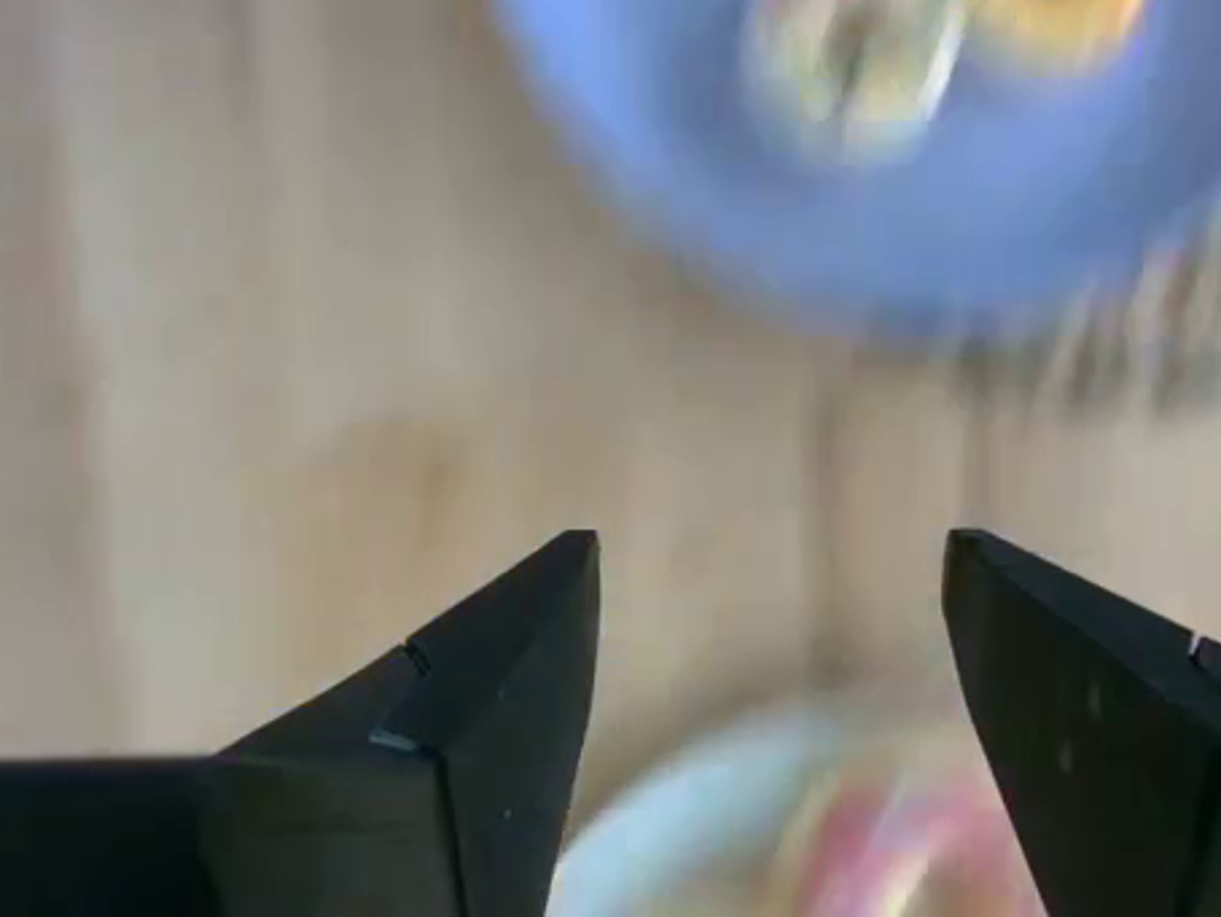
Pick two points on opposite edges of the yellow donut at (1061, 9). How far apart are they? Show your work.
Physical span ~ 3.8 cm
Edges: (974, 9), (1141, 9)
Apparent span = 1141 - 974 = 167 px
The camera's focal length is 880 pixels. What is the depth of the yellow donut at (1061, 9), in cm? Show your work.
Distance from the camera = focal length * physical span / apparent span = 880 * 3.8 / 167 = 20.0 cm
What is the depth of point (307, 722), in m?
0.061
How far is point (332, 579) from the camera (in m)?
0.219
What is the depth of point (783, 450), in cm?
22.4
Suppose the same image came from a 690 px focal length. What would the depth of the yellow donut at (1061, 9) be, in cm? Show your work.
Distance from the camera = focal length * physical span / apparent span = 690 * 3.8 / 167 = 15.7 cm
